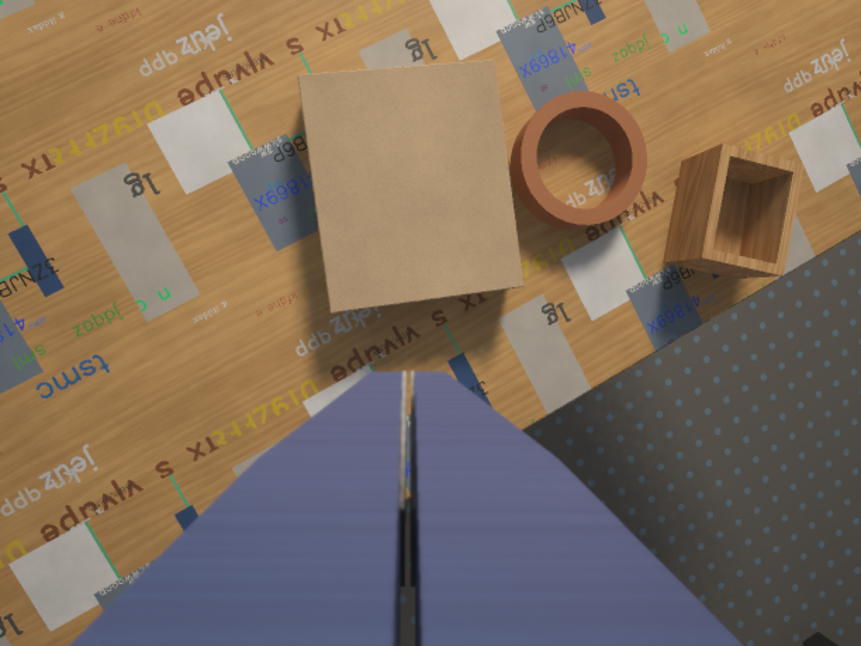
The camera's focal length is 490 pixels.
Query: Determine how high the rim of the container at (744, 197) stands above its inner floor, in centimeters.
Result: 3.7
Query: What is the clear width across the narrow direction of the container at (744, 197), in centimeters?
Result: 5.3
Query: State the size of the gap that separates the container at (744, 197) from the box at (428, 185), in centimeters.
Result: 13.3
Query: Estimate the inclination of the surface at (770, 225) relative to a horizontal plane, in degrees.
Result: 90
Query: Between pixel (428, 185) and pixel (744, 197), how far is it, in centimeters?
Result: 26.9
